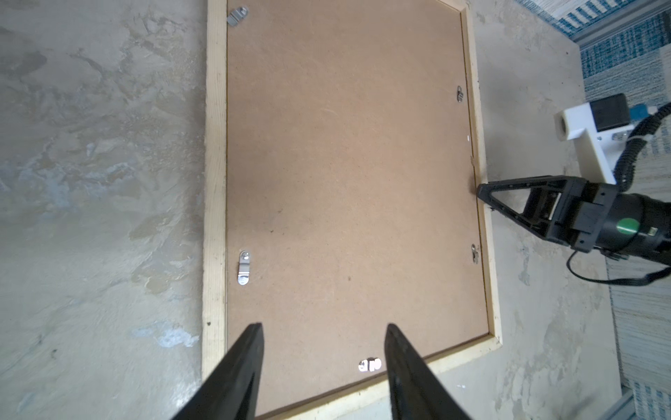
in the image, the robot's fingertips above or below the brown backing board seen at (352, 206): Below.
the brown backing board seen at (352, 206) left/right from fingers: Right by 3.2 centimeters.
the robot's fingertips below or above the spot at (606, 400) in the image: Above.
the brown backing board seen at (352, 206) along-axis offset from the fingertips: 14.4 centimeters.
